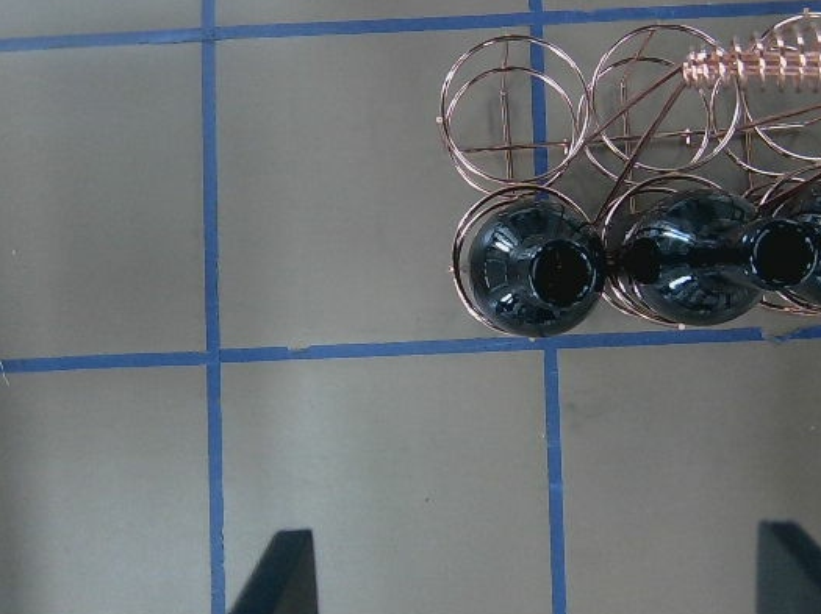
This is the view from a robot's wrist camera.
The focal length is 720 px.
- If you faced the camera, which of your ears, right or left, would be farther from the bottle mouths near (x=562, y=271)?
- Right.
- If an object sitting exactly at the photo's centre swapped places with the bottle mouths near (x=562, y=271), which way would that object move, left or right?
- Right.
